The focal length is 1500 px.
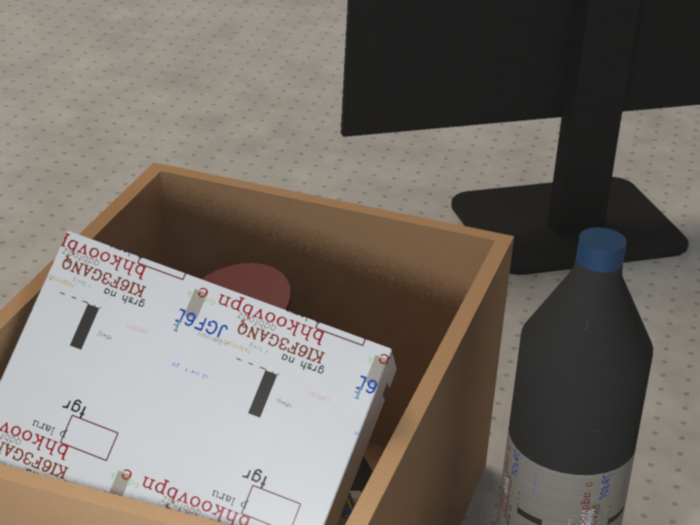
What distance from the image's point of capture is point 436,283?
117.2 centimetres

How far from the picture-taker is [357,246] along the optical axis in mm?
1179

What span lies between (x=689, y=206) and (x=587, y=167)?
0.609 feet

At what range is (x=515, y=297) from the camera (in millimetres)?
1489

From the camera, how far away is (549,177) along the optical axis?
1719 mm

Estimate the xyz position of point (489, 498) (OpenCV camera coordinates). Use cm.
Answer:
(11.3, 19.1, 121.8)

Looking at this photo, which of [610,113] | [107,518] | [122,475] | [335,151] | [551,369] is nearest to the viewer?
[107,518]

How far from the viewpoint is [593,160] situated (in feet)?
5.07

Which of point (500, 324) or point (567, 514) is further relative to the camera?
point (500, 324)

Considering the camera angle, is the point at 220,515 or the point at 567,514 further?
the point at 567,514

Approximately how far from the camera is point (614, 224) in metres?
1.61

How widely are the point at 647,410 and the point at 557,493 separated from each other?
34.7 centimetres

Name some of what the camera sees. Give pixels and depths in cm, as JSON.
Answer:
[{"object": "bottle", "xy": [577, 396], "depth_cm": 97.0}]

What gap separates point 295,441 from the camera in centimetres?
90.6

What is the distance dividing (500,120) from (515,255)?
5.46 inches

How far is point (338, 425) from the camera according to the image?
906mm

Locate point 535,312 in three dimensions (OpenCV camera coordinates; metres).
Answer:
(0.123, 0.033, 0.999)

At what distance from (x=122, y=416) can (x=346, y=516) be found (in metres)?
0.17
